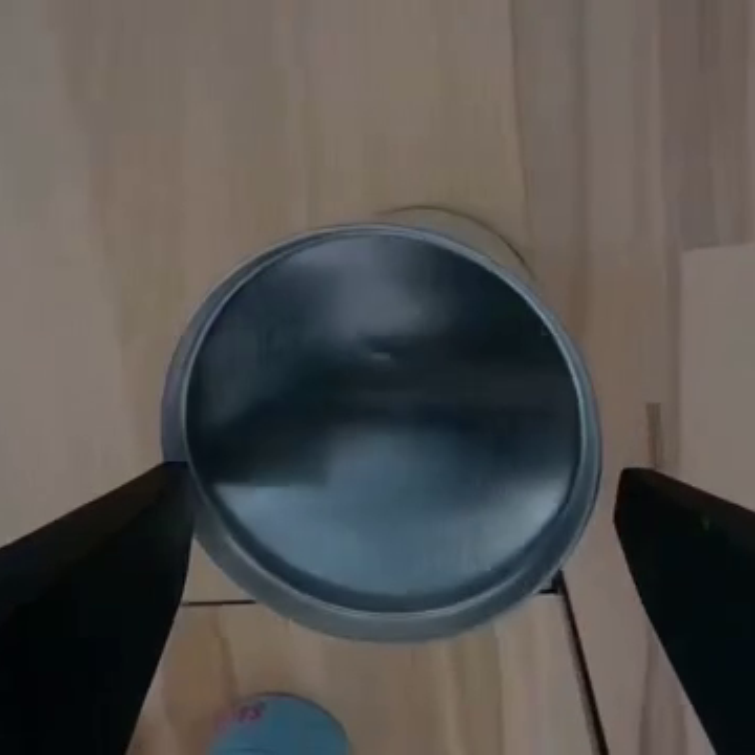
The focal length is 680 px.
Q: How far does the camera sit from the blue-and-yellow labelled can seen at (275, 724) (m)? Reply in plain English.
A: Along the camera's viewing axis, the blue-and-yellow labelled can seen at (275, 724) is 0.280 metres out.
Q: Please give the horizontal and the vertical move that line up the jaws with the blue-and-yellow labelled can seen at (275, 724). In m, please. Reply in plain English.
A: In the wrist camera view, aligning the jaws with the blue-and-yellow labelled can seen at (275, 724) takes a move of 0.046 metres left and 0.173 metres down.
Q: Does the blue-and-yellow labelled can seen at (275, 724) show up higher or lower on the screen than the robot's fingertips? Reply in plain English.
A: The blue-and-yellow labelled can seen at (275, 724) is lower in the picture.
